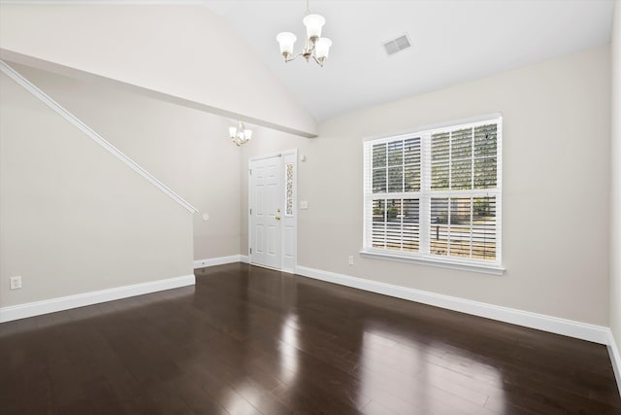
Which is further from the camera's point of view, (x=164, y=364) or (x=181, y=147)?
(x=181, y=147)

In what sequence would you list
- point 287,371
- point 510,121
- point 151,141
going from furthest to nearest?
point 151,141, point 510,121, point 287,371

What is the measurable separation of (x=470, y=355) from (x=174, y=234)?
4040 mm

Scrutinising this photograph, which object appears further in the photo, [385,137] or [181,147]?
[181,147]

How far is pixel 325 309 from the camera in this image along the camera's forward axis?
359cm

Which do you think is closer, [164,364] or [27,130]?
[164,364]

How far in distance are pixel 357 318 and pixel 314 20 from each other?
2.89 meters

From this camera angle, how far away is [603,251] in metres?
2.69

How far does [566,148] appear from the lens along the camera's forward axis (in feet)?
9.35

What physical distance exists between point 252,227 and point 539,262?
4.86 metres

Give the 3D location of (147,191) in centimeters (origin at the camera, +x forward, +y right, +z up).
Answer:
(427, -230, 22)

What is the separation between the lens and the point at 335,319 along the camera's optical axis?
3275 millimetres

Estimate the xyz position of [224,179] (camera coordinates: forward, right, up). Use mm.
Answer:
(6430, -1829, 599)

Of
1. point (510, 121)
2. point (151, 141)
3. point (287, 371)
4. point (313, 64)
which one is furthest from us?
point (151, 141)

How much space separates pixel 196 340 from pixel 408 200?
116 inches

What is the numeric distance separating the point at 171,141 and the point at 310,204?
113 inches

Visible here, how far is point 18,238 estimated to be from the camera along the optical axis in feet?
10.7

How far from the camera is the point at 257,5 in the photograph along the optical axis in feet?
11.3

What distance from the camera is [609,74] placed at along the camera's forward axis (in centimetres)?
265

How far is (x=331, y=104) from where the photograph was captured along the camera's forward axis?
4539mm

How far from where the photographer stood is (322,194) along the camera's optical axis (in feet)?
16.4

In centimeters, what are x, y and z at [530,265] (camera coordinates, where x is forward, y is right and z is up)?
(305, 222, -59)

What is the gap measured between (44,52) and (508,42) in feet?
13.5
